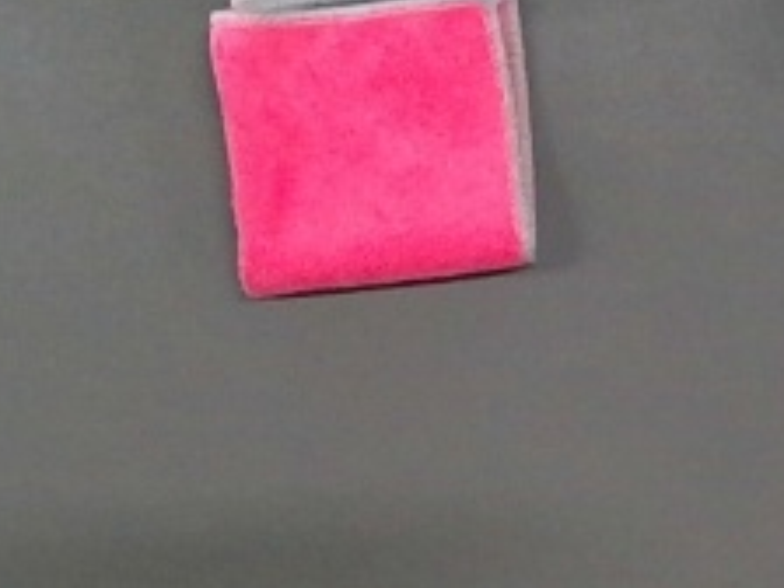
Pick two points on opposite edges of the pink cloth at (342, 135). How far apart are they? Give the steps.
Physical span ≈ 12.1 cm
Edge pixels: (228, 149), (528, 115)
Span in pixels = √((528 - 228)² + (149 - 115)²) = 302 px
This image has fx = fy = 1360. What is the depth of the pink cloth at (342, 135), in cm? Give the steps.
Distance from the camera = focal length × physical span / span in pixels = 1360 × 12.1 / 302 = 54.5 cm
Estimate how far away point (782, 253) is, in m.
0.56
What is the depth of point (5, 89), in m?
0.56
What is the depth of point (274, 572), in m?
0.59
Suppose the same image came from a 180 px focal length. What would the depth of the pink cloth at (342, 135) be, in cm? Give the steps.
Distance from the camera = focal length × physical span / span in pixels = 180 × 12.1 / 302 = 7.2 cm
